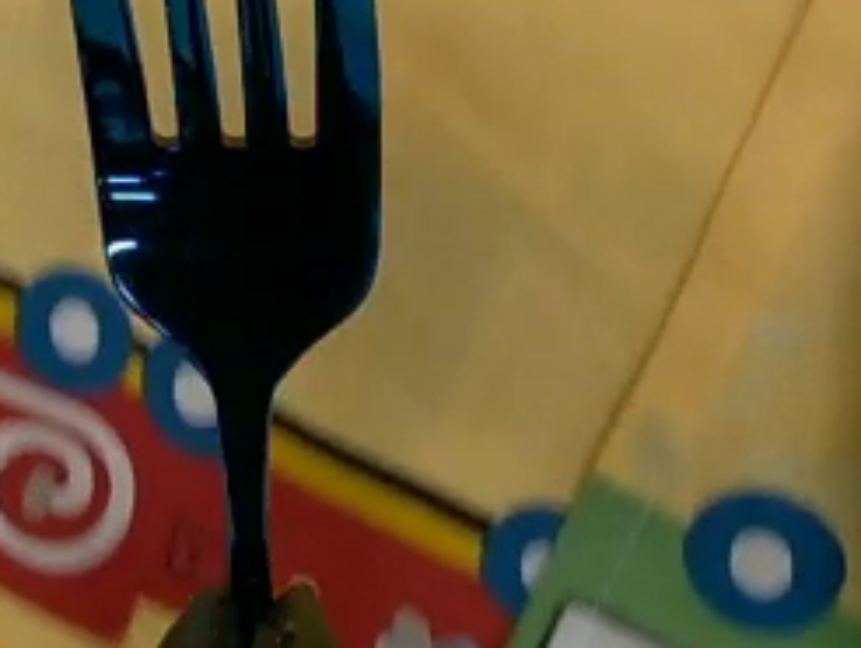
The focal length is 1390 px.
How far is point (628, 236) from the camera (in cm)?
17.0
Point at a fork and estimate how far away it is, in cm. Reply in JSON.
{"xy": [243, 236], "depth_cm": 12.5}
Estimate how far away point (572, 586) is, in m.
0.18
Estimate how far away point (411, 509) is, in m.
0.19
